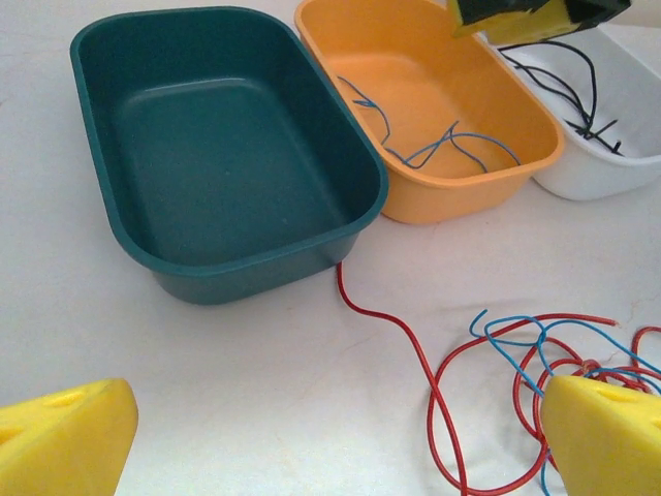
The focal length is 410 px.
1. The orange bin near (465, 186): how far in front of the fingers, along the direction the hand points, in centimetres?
18.8
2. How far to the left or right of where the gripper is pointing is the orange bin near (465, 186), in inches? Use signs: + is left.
-3.3
